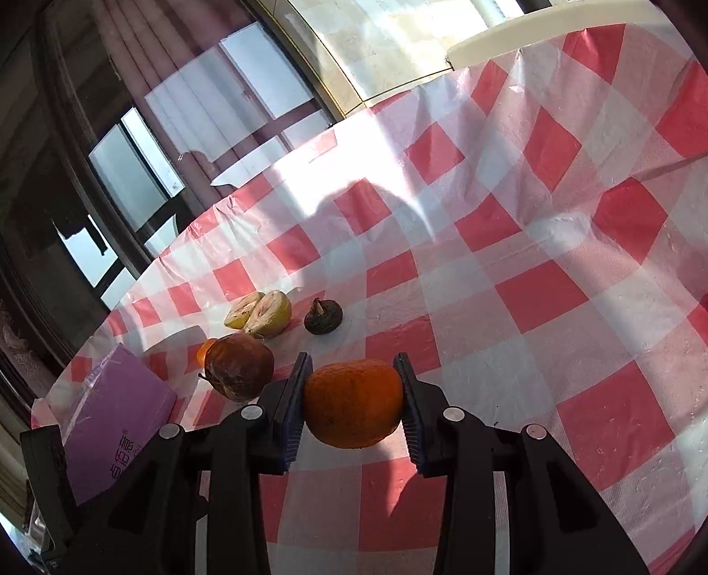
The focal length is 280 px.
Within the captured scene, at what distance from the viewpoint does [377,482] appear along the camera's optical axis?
126 mm

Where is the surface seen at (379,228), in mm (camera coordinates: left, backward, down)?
(-31, -334, -71)

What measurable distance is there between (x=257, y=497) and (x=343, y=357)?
17.9 centimetres

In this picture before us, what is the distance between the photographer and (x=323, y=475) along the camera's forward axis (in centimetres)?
14.5

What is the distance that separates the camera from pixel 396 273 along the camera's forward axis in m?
0.28

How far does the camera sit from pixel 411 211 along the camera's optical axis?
31.1 centimetres

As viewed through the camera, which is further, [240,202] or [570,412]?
[240,202]

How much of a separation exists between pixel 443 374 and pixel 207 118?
0.69 meters

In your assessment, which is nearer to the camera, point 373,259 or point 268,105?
point 373,259

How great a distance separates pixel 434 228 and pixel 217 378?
26.6 cm

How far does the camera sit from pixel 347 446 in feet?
0.29

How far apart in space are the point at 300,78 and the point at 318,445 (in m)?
0.64

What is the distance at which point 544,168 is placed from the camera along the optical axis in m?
0.18

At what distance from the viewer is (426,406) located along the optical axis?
0.264ft

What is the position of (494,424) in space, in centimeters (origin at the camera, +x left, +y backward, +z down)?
(-7.4, -11.9, 7.1)

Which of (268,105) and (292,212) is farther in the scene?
(268,105)

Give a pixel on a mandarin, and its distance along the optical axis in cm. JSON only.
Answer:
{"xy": [354, 404], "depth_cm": 8.5}

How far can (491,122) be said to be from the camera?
21.6 cm
